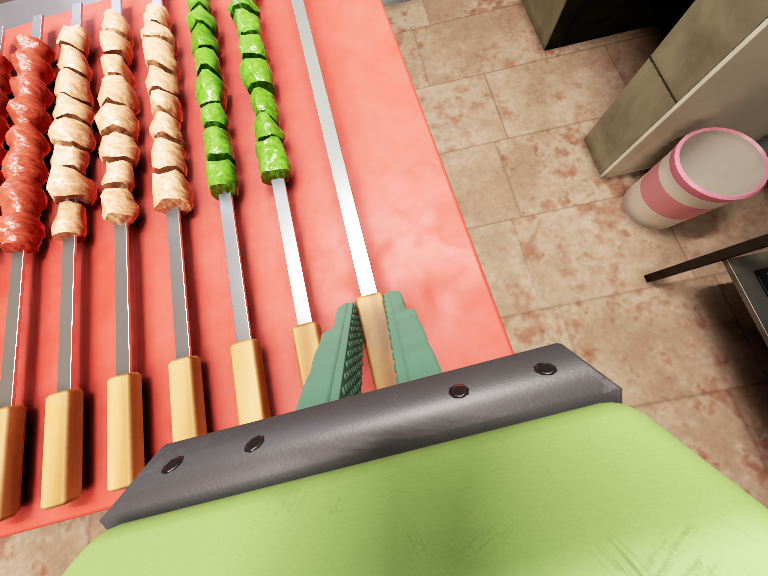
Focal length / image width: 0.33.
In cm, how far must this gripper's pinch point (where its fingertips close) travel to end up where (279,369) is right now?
9.9

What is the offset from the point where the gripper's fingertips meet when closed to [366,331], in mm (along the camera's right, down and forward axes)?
(-4, 11, -8)

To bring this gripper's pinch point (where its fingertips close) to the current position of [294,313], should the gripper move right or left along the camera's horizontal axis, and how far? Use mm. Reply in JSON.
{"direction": "left", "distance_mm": 68}

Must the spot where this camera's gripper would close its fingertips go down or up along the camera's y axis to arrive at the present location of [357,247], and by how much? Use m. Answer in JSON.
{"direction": "up", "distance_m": 0.047}

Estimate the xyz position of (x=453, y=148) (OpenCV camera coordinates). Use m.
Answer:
(0.327, -0.657, 1.305)

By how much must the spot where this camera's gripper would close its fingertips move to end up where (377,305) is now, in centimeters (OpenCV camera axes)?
(0.3, -0.6, -0.5)

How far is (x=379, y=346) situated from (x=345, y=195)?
0.119 meters

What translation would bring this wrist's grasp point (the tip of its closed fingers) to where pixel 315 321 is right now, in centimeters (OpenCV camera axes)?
(-5.0, 1.1, 4.6)

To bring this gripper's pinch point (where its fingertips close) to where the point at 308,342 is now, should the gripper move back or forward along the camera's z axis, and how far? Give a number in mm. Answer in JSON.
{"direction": "forward", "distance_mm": 21}

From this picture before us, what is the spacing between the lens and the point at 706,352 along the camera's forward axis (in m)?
1.011

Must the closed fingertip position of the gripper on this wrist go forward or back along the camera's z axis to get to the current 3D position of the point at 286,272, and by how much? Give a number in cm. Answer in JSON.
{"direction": "forward", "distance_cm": 5.9}

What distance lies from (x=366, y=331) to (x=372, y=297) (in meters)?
0.022

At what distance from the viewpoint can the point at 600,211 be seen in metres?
1.171

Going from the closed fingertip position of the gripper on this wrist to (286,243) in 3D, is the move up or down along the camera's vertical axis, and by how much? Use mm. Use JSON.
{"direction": "up", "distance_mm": 54}

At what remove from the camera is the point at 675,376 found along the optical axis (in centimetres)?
100.1

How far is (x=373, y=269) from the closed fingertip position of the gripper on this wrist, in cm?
6.2

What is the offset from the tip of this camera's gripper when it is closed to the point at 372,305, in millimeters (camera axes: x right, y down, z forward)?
(0, -6, -4)

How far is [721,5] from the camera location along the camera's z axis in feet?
2.341

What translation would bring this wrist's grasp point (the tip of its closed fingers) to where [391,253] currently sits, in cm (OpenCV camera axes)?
(1.4, -4.7, 5.4)
